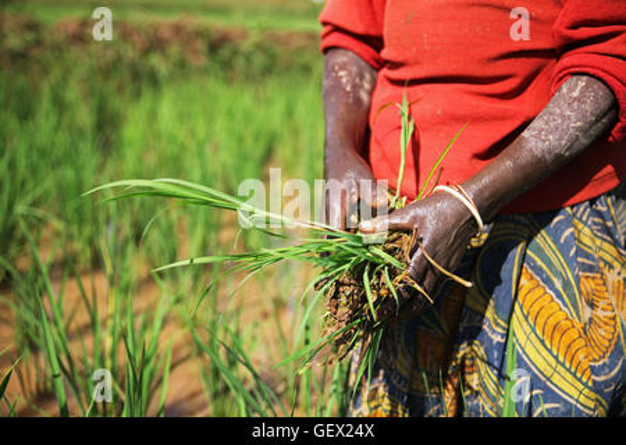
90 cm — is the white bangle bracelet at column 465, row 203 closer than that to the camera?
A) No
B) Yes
B)
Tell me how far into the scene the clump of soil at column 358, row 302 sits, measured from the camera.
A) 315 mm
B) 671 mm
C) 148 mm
B)
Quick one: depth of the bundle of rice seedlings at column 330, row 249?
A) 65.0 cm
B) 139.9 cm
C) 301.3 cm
A)
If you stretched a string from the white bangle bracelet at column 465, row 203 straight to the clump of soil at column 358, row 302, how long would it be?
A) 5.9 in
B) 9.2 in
A)
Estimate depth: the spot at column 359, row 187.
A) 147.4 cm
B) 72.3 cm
B)
